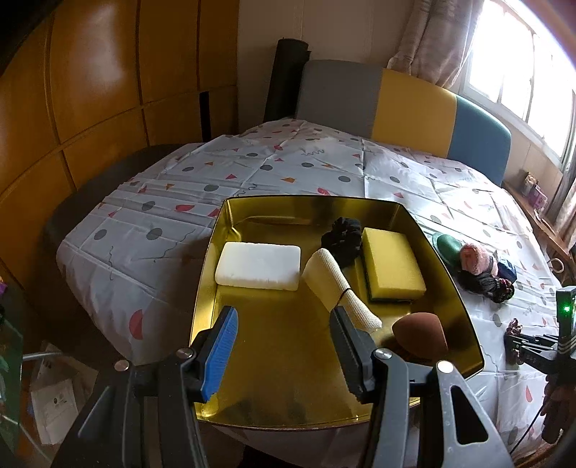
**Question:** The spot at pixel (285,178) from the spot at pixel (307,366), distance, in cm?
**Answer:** They're about 37.0cm apart.

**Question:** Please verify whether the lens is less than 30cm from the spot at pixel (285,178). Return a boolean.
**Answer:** false

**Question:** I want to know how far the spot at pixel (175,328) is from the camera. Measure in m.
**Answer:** Approximately 0.215m.

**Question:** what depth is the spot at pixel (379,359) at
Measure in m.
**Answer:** 0.070m from the camera.

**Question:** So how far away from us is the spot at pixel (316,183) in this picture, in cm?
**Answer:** Approximately 43.9cm.

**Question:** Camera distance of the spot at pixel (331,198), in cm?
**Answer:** Maybe 31.4cm.

